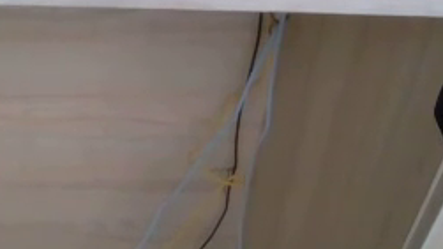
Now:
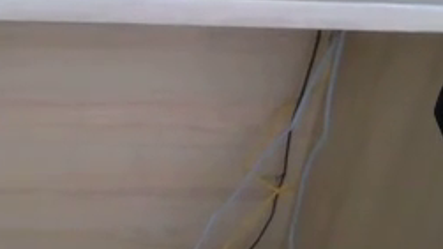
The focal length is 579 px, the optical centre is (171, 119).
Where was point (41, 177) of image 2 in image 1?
out of view
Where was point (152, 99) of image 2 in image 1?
[98, 91]
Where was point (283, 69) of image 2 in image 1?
[226, 61]
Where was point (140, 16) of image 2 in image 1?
out of view
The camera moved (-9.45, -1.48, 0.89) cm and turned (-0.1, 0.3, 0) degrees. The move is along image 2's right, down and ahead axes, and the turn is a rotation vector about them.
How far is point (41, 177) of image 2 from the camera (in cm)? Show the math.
Same point in image 1: out of view, so can't triangulate
Depth by eye ≈ 104.1 cm
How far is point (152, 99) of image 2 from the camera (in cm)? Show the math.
Same point in image 1: (98, 91)
Lens distortion: small
With the camera's turn undone = (98, 91) rotated by (0.1, -0.3, 0) degrees = (95, 90)
Shift in x = 95 − 152 = -57 px
Pixels from centre = 95 − 171 = -76 px
Depth = (focal length × move right − pixels from centre × move ahead) ÷ shift = (579 × (-9.45) − (-76) × 0.89) ÷ (-57) = (-5471.55 − (-67.64)) ÷ (-57) = -5403.91 ÷ (-57) = 94.8 cm
